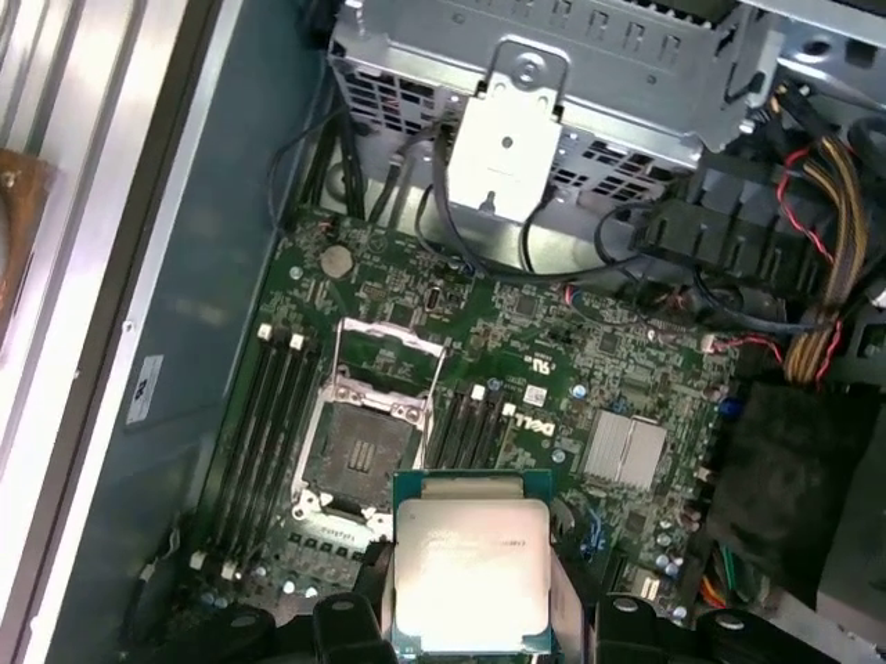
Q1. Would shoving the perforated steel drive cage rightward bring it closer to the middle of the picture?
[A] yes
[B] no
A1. B

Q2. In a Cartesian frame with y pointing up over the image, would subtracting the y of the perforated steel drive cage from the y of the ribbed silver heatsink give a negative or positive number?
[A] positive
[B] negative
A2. B

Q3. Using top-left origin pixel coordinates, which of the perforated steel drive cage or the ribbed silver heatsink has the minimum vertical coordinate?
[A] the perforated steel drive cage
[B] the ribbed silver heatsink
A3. A

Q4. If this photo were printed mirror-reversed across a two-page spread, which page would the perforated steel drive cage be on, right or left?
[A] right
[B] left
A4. B

